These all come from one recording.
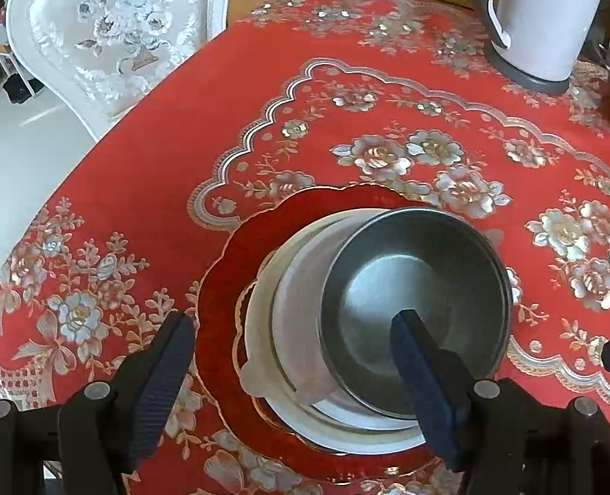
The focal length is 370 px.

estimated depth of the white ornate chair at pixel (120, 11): 55.5 cm
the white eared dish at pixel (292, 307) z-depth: 19.8 cm
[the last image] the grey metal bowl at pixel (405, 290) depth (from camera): 20.1 cm
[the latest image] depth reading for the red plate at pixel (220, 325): 22.5 cm
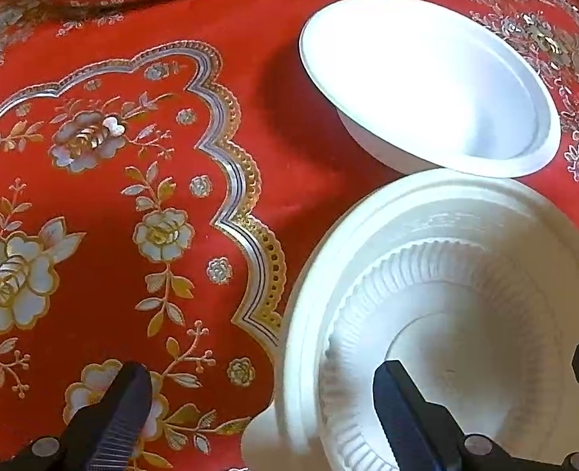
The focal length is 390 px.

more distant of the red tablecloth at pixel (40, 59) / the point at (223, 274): the red tablecloth at pixel (40, 59)
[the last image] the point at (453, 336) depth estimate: 15.6 cm
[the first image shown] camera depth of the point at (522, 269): 27.7 cm
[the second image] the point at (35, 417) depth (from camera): 13.4 cm
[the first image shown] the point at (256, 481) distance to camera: 21.6 cm
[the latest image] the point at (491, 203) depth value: 13.7 cm
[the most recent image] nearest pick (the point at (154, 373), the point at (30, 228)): the point at (154, 373)
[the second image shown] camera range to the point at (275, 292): 16.4 cm
